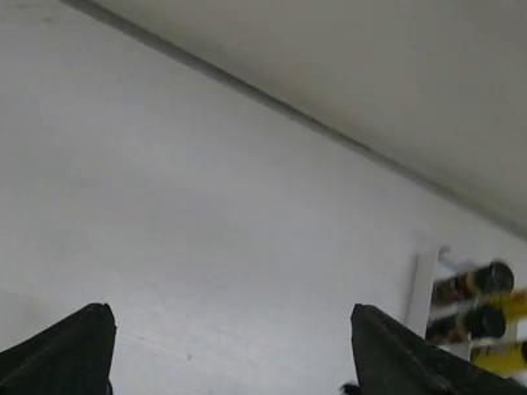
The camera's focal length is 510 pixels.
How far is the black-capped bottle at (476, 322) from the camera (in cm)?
60.0
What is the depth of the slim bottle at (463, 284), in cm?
63.6
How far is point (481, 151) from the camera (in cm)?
68.1
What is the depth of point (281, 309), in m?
0.577
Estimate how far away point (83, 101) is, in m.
0.540
